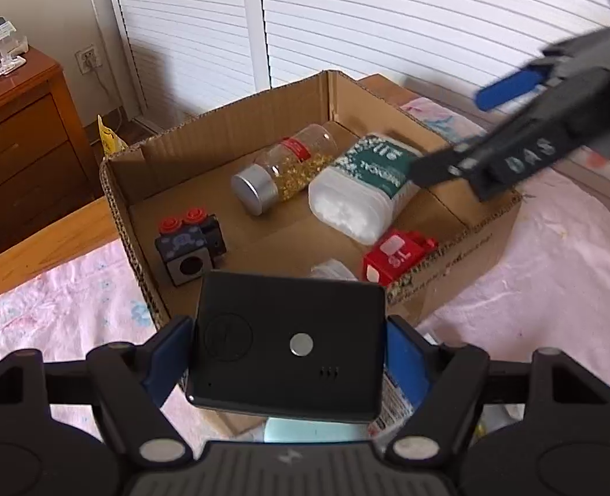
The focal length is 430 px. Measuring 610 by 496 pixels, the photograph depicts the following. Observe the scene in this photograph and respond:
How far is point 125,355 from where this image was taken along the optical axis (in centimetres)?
9.7

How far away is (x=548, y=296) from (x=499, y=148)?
203mm

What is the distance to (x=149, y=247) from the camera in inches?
13.88

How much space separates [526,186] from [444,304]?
175 millimetres

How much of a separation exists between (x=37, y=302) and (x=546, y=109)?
0.404m

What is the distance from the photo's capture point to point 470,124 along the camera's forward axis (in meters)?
0.465

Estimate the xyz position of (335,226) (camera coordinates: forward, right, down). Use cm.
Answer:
(34.4, 2.4, -1.7)

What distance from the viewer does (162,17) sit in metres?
1.040

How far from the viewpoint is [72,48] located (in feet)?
3.934

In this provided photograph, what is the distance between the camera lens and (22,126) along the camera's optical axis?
86.5 cm

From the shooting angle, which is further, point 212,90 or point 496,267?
point 212,90

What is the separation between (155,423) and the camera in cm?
6.8

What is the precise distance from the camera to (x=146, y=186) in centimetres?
38.5

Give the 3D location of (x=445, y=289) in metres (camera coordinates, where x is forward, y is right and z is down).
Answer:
(0.287, 0.097, 0.029)

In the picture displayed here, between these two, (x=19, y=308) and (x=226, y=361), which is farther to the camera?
(x=19, y=308)

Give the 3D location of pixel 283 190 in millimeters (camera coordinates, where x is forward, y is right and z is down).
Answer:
(359, -18, -48)

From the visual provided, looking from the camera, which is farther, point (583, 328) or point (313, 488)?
point (583, 328)

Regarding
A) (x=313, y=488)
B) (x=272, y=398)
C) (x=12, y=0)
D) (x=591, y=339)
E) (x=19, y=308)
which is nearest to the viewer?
(x=313, y=488)

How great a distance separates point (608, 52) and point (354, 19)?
1.757 feet

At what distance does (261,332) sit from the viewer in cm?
13.2

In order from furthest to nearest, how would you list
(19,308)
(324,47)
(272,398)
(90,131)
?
(90,131) → (324,47) → (19,308) → (272,398)

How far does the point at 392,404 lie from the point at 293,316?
0.160 meters

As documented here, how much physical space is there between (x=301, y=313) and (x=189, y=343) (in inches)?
1.43
